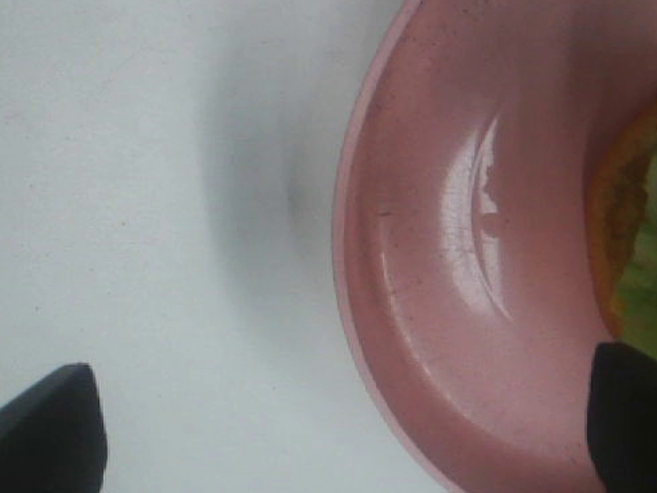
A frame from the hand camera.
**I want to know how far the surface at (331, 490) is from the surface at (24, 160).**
Best guess: 141mm.

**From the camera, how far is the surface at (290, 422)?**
Roughly 219mm from the viewpoint.

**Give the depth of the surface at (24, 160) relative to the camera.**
Somewhere near 188mm.

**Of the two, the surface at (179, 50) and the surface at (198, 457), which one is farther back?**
The surface at (198, 457), it's more distant.

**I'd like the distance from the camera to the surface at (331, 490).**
That's 227mm.

